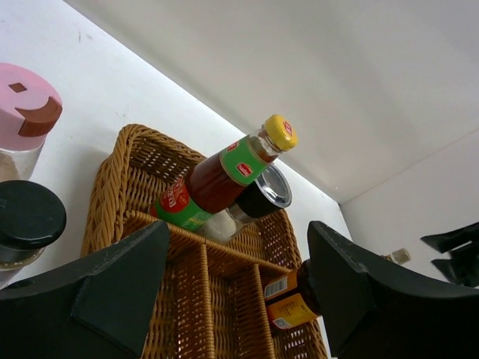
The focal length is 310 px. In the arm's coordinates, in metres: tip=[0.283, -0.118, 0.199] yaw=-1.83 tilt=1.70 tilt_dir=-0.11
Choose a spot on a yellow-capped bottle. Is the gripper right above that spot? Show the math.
Yellow-capped bottle: at (209, 189)
Spot straight below the gripper: (63, 344)
Gap right in the picture ≈ 0.031 m
Gap up in the picture ≈ 0.120 m
Picture right, in the arm's axes = (cos(yaw), sin(yaw)) = (cos(-1.83), sin(-1.83)) = (-0.256, -0.967)
Picture up, in the arm's axes = (-sin(yaw), cos(yaw)) = (0.967, -0.256)
Move = gap right × picture right + gap up × picture up = 0.031 × (-0.256, -0.967) + 0.120 × (0.967, -0.256) = (0.108, -0.061) m
Target = tip + move = (0.283, -0.118) + (0.108, -0.061) = (0.391, -0.179) m
Length of the move = √(0.108² + (-0.061)²) = 0.124 m
Lined up (within 0.02 m)? 0.124 ≥ 0.02, so no
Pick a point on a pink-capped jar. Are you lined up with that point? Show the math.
Pink-capped jar: at (29, 102)
Spot straight below the gripper: (63, 344)
Gap right in the picture ≈ -0.114 m
Gap up in the picture ≈ 0.082 m
Picture right, in the arm's axes = (cos(yaw), sin(yaw)) = (cos(-1.83), sin(-1.83)) = (-0.256, -0.967)
Picture up, in the arm's axes = (-sin(yaw), cos(yaw)) = (0.967, -0.256)
Move = gap right × picture right + gap up × picture up = -0.114 × (-0.256, -0.967) + 0.082 × (0.967, -0.256) = (0.108, 0.089) m
Target = tip + move = (0.283, -0.118) + (0.108, 0.089) = (0.391, -0.029) m
Length of the move = √(0.108² + 0.089²) = 0.140 m
Lined up (within 0.02 m)? 0.140 ≥ 0.02, so no
